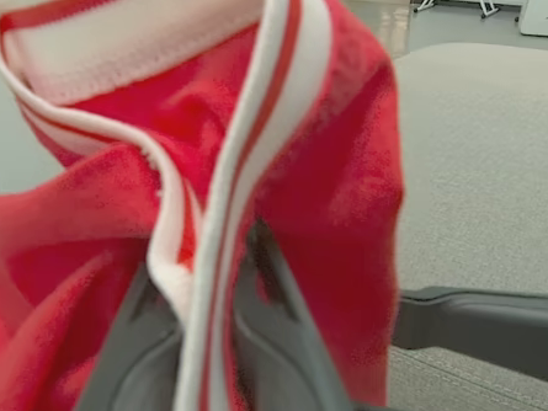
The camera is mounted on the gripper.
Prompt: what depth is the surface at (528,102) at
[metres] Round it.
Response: The depth is 0.87 metres.

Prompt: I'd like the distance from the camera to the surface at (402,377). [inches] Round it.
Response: 17 inches, roughly.

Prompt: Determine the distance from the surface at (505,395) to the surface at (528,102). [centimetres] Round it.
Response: roughly 57 centimetres

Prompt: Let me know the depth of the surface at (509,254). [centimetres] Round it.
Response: 51 centimetres.

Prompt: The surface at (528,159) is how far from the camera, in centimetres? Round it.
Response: Maybe 68 centimetres.

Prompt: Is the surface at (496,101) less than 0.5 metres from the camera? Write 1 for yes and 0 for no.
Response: 0

